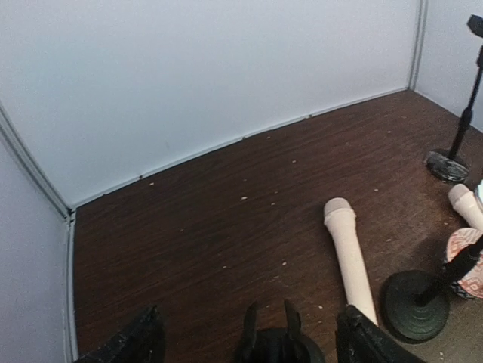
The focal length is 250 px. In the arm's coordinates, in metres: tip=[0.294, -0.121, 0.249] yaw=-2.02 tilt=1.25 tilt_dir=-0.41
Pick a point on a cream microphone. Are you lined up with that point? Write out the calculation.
Cream microphone: at (339, 222)
Where the gripper would land if lowered straight down: below the picture
Gap right in the picture: about 0.109 m
Gap up in the picture: about 0.196 m
Picture right, in the arm's axes = (cos(yaw), sin(yaw)) = (cos(-2.02), sin(-2.02)) = (-0.434, -0.901)
Picture up, in the arm's axes = (-sin(yaw), cos(yaw)) = (0.901, -0.434)
Move = gap right * picture right + gap up * picture up = 0.109 * (-0.434, -0.901) + 0.196 * (0.901, -0.434) = (0.129, -0.183) m
New position = tip + move = (0.294, -0.121) + (0.129, -0.183) = (0.423, -0.304) m
Length of the move = sqrt(0.129^2 + (-0.183)^2) = 0.224 m
Lined up (within 0.02 m)? 0.224 >= 0.02, so no
